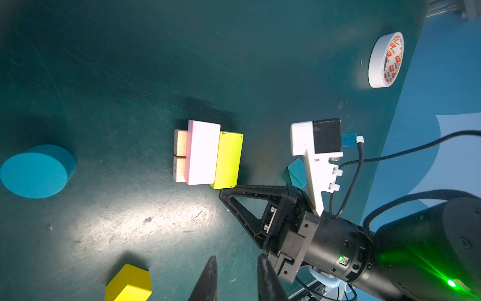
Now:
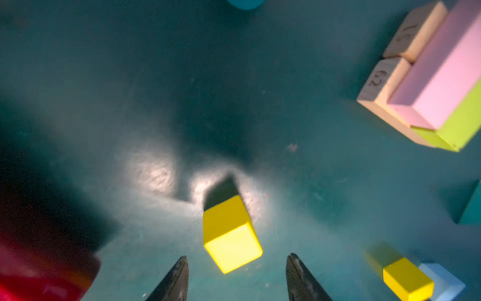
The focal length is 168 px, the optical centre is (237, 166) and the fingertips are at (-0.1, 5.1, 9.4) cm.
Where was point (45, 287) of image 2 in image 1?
out of view
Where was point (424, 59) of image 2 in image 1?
[187, 155]
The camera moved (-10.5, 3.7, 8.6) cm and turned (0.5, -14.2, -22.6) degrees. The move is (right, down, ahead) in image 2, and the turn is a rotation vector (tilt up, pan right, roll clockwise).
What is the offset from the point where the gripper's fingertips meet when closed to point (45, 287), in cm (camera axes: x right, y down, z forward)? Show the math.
Same point in image 1: out of view, so can't triangulate
Depth by eye ≈ 8.4 cm
Right of the camera ≈ -9.7 cm
Down from the camera ≈ 5.6 cm
Offset = (right, down, depth) - fingertips = (-9.7, 5.6, 8.4) - (-0.1, 5.1, 9.4) = (-9.6, 0.5, -1.0) cm
Between the fingers? no
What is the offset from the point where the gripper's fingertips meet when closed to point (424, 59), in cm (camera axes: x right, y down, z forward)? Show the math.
Same point in image 1: (187, 155)
Lens distortion: small
With the camera's turn undone = (187, 155) rotated by (-0.5, 14.2, 22.6) degrees = (236, 147)
Disparity in x = 236 - 424 = -188 px
Pixels from centre = 236 - 237 = -1 px
Depth = (focal length × move right - pixels from centre × move ahead) / disparity = (168 × (-10.5) - (-1) × 8.6) / (-188) = (-1764 - (-8.6)) / (-188) = -1755.4 / (-188) = 9.3 cm
Right of the camera ≈ 10.3 cm
Down from the camera ≈ -5.6 cm
Offset = (right, down, depth) - fingertips = (10.3, -5.6, 9.3) - (-0.1, 5.1, 9.4) = (10.4, -10.7, -0.1) cm
Between the fingers? no
